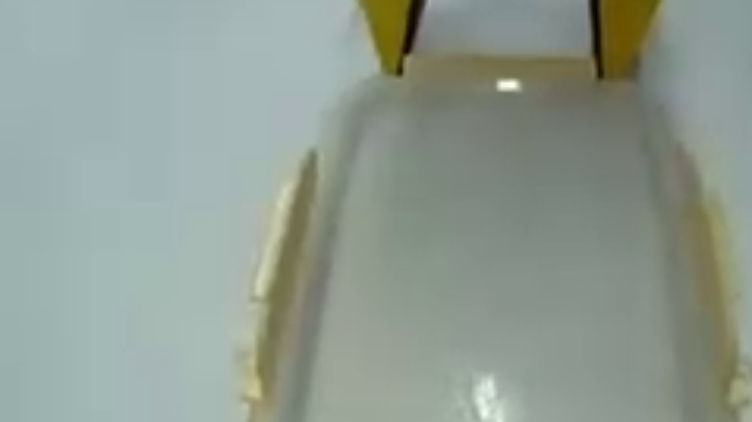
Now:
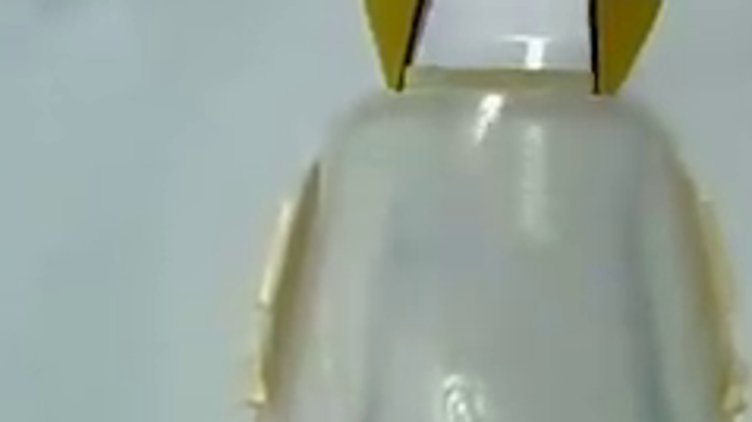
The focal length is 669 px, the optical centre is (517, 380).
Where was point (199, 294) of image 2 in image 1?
[161, 52]
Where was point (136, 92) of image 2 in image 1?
out of view
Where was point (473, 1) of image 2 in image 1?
out of view
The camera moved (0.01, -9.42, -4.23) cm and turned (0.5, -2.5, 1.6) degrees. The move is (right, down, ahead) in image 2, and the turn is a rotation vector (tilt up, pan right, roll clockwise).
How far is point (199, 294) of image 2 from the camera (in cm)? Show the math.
Match in image 1: (161, 52)
Lens distortion: too large to triangulate
Estimated depth ≈ 27.9 cm
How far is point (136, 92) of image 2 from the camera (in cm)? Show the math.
Match in image 1: out of view, so can't triangulate
Estimated depth ≈ 36.9 cm
